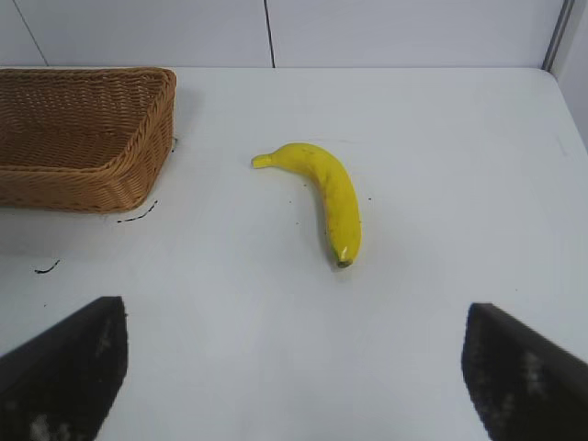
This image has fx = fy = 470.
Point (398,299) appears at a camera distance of 0.391 m.
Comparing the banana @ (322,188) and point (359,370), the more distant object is the banana @ (322,188).
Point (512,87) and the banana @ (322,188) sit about 0.303 m from each other.
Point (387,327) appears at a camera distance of 0.375 m.
